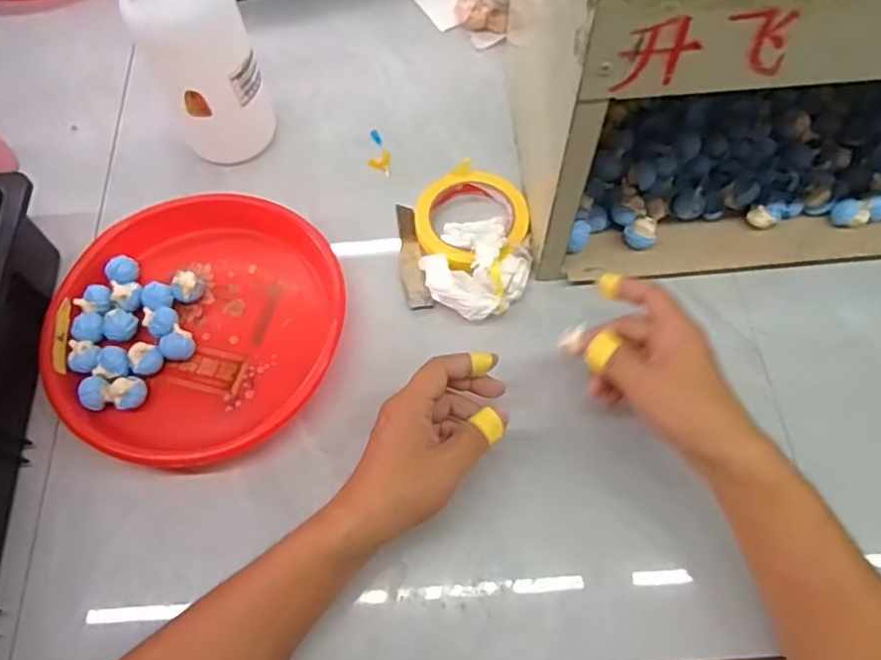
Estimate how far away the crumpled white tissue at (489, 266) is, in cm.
55.2
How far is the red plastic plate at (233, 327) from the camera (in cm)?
54.3
